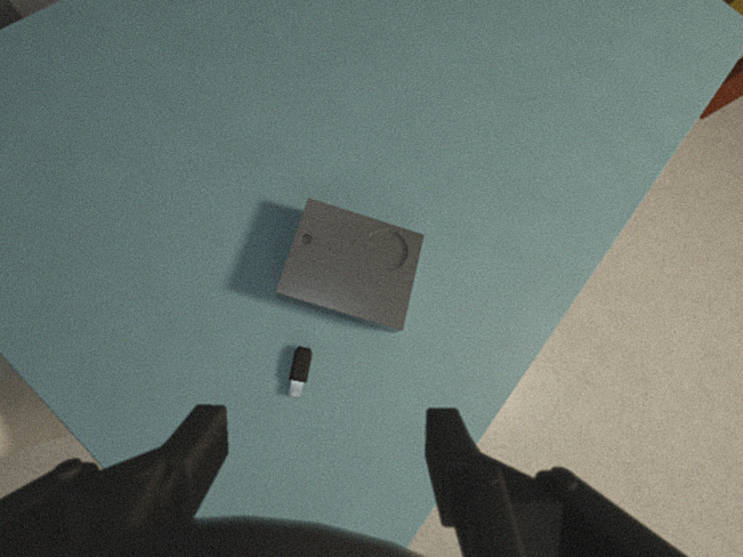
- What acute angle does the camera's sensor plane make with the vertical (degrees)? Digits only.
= 73
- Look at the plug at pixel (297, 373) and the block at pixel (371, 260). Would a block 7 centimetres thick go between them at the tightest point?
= no
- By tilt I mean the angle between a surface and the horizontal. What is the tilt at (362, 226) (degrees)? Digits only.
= 0
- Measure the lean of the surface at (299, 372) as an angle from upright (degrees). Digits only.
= 90
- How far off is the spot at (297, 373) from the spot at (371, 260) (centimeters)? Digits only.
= 14
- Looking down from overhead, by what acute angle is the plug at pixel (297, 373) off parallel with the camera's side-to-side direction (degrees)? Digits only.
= 81
